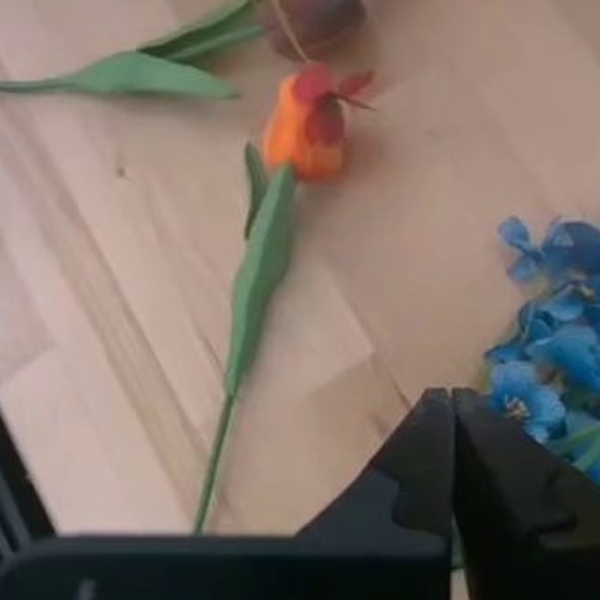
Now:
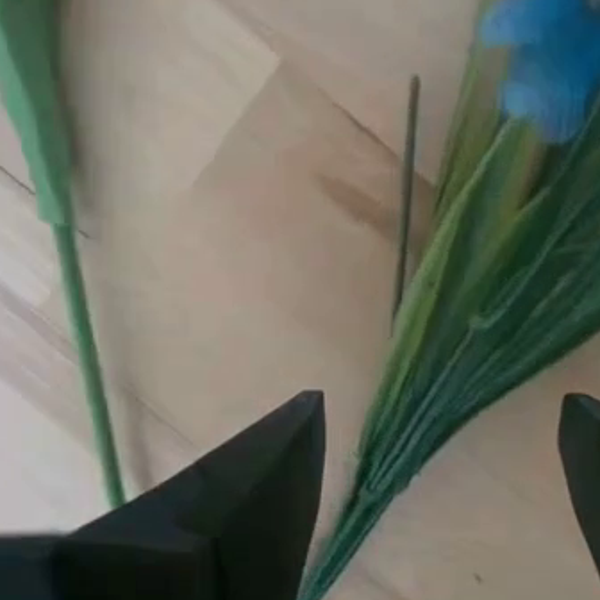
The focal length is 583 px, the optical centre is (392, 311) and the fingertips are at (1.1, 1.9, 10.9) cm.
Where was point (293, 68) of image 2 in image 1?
[379, 358]
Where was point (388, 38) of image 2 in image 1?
[429, 358]
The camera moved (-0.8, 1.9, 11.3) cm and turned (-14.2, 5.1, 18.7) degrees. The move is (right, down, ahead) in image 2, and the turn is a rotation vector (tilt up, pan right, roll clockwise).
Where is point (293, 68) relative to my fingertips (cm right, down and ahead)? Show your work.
Same point in image 1: (379, 358)
Lens distortion: small
With the camera's turn undone = (379, 358) rotated by (14.2, -5.1, -18.7) degrees = (319, 225)
Shift in y = 225 - 68 = 157 px
Pixels from centre = 225 - 311 = -86 px
Depth = (focal length × move down - pixels from centre × move ahead) / shift = (583 × 1.9 - (-86) × 11.3) / 157 = (1107.7 - (-971.8)) / 157 = 2079.5 / 157 = 13.2 cm
Right of the camera = (x - centre x) × depth / focal length = (293 - 392) × 13.2 / 583 = -2.2 cm
Down from the camera = (y - centre y) × depth / focal length = (68 - 311) × 13.2 / 583 = -5.5 cm
Offset = (right, down, depth) - fingertips = (-2.2, -5.5, 13.2) - (1.1, 1.9, 10.9) = (-3.3, -7.4, 2.3) cm
Between the fingers? no
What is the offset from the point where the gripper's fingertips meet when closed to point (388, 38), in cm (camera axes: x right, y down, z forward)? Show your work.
Same point in image 1: (429, 358)
Lens distortion: small
With the camera's turn undone = (429, 358) rotated by (14.2, -5.1, -18.7) degrees = (367, 209)
Shift in y = 209 - 38 = 171 px
Pixels from centre = 209 - 311 = -102 px
Depth = (focal length × move down - pixels from centre × move ahead) / shift = (583 × 1.9 - (-102) × 11.3) / 171 = (1107.7 - (-1152.6)) / 171 = 2260.3 / 171 = 13.2 cm
Right of the camera = (x - centre x) × depth / focal length = (388 - 392) × 13.2 / 583 = -0.1 cm
Down from the camera = (y - centre y) × depth / focal length = (38 - 311) × 13.2 / 583 = -6.2 cm
Offset = (right, down, depth) - fingertips = (-0.1, -6.2, 13.2) - (1.1, 1.9, 10.9) = (-1.2, -8.1, 2.3) cm
Between the fingers? no
